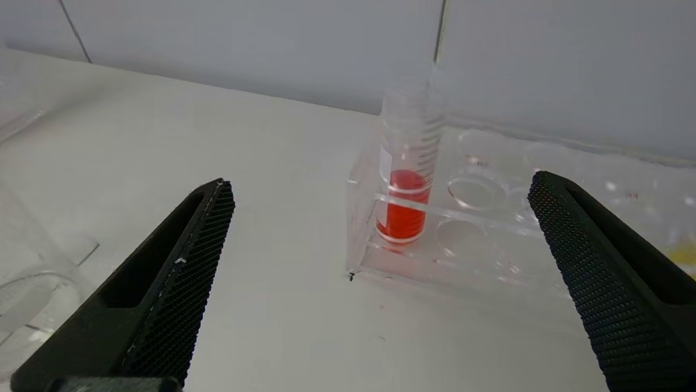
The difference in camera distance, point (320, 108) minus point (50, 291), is one hundred seventy-nine millimetres.
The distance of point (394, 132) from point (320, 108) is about two hundred twelve millimetres.
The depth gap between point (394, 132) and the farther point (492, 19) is one hundred twenty-five millimetres.
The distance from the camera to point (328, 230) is two hundred sixty-four millimetres.
